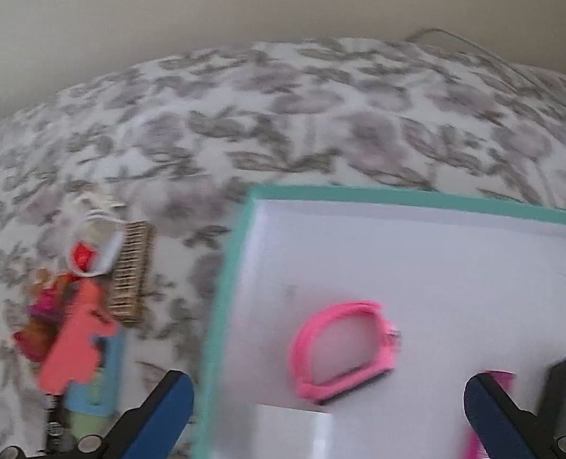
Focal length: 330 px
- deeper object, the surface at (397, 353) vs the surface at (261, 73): The surface at (261, 73).
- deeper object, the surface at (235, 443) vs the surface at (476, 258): The surface at (476, 258).
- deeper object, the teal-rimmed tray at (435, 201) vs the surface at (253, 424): The teal-rimmed tray at (435, 201).
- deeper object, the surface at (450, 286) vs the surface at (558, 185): The surface at (558, 185).
